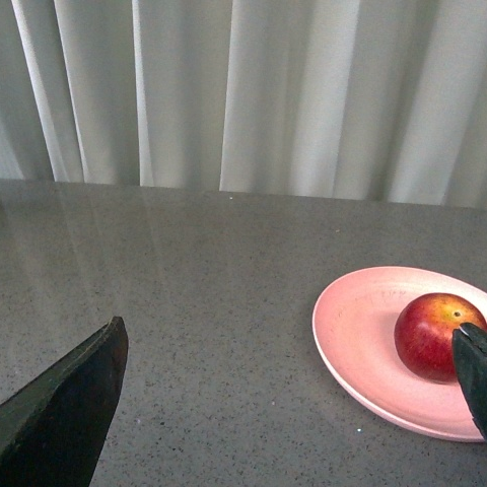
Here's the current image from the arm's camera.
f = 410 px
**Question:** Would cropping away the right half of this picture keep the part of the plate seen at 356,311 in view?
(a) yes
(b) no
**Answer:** (b)

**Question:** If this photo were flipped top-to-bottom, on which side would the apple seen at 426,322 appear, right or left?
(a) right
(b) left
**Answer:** (a)

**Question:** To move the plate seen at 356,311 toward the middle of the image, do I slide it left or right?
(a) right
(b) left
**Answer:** (b)

